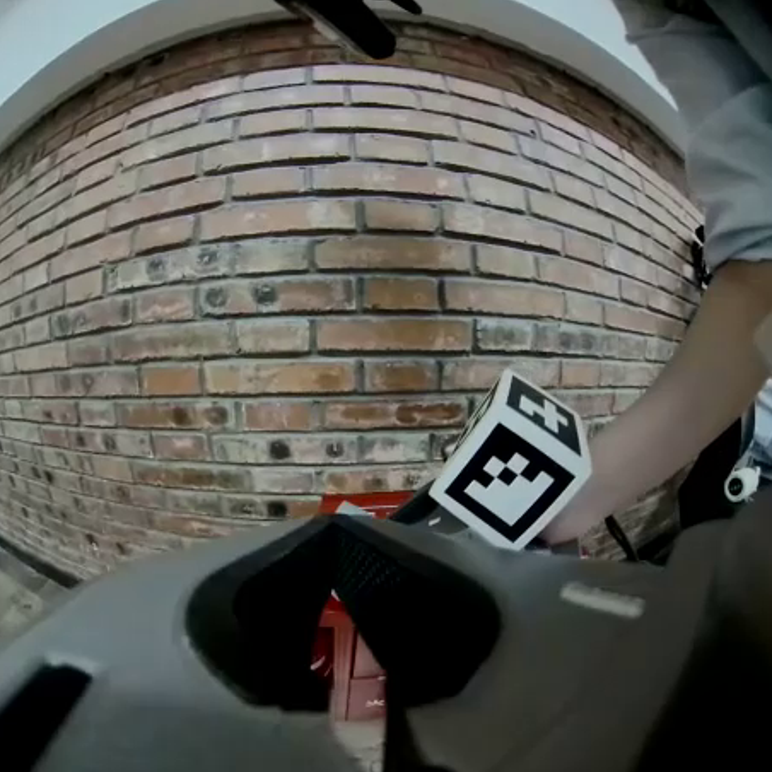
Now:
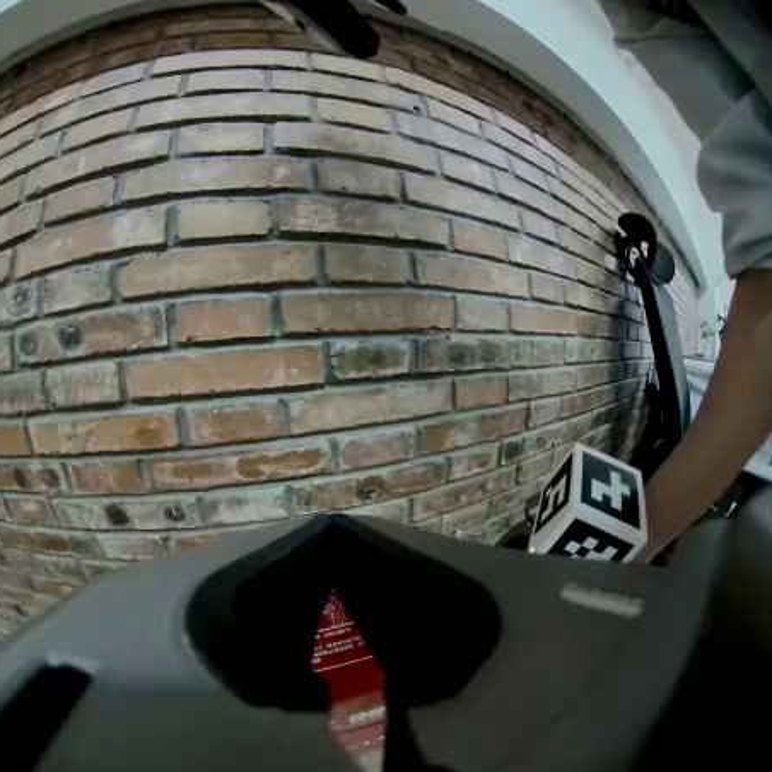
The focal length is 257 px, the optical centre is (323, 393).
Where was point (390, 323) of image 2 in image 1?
[519, 309]
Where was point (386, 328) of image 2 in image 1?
[517, 313]
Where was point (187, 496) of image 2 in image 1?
[349, 435]
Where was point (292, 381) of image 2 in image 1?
[449, 347]
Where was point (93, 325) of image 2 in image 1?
[289, 287]
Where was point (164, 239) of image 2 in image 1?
[355, 226]
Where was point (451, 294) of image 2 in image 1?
[562, 291]
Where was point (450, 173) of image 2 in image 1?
[560, 190]
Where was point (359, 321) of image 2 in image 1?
[498, 306]
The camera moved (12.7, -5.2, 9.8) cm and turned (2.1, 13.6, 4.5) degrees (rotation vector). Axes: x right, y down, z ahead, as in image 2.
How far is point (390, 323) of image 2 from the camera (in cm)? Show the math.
Match in image 1: (519, 309)
Lens distortion: too large to triangulate
Depth ≈ 31.3 cm
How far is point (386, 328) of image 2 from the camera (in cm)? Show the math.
Match in image 1: (517, 313)
Lens distortion: too large to triangulate
Depth ≈ 31.3 cm
